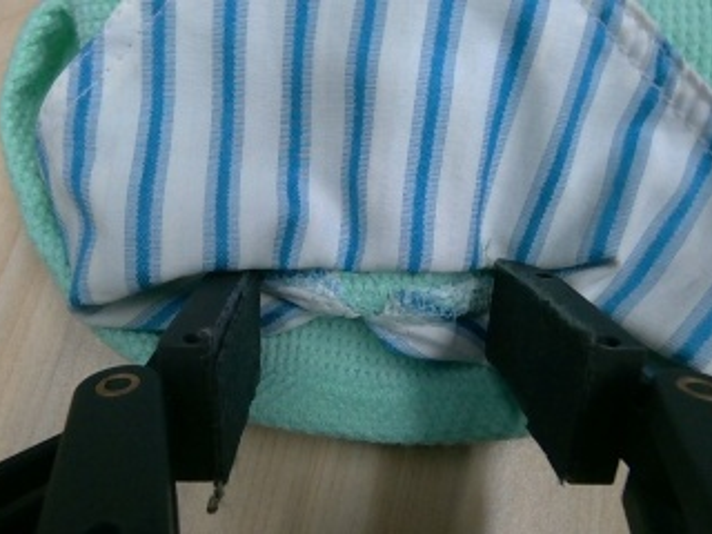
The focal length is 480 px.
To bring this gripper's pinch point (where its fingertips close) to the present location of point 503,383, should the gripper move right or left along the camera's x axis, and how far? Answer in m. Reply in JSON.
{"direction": "right", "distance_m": 0.024}

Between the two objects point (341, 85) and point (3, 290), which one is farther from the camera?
point (3, 290)

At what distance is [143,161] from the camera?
83mm

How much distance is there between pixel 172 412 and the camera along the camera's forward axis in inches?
2.58

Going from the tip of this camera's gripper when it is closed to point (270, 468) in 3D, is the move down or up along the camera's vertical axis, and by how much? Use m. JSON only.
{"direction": "down", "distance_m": 0.037}

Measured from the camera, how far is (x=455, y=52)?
83mm

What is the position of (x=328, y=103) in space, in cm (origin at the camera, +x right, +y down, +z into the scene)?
(-0.5, -2.8, 8.3)

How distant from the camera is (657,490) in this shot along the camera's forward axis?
6.3 centimetres

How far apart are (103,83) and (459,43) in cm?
6.2

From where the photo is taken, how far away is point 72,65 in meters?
0.083

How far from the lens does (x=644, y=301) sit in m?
0.092

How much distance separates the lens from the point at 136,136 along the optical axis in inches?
3.28

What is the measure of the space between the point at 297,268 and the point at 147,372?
0.033 m

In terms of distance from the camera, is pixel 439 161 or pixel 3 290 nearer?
pixel 439 161

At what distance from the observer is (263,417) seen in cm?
9.4

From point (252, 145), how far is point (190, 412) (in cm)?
4.6

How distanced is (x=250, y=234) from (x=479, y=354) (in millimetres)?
49

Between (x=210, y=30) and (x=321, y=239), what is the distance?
1.58 inches

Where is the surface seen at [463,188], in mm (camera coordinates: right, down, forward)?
(19, -14, 88)

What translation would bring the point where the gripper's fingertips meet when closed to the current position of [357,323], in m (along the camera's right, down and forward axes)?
(-0.004, 0.004, -0.017)

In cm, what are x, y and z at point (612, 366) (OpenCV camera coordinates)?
(3.5, 1.3, 6.7)

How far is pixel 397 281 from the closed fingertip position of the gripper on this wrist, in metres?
0.022

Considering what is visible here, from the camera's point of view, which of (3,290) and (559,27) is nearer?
(559,27)

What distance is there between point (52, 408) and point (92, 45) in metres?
0.077

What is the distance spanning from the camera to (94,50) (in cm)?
8.2
